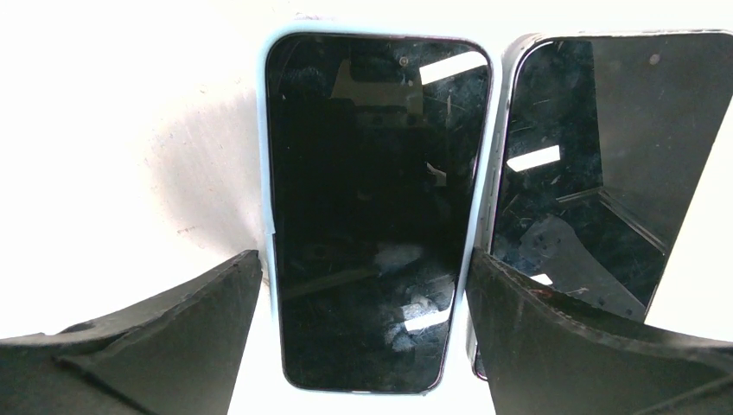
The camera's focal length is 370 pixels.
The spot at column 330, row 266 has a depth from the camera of 13.1 centimeters.
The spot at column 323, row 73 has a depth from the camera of 10.7 centimeters.
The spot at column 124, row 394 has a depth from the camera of 6.6 centimeters.
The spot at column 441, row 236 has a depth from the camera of 12.7 centimeters.
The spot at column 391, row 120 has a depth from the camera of 11.2 centimeters.
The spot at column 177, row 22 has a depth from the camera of 11.2 centimeters.
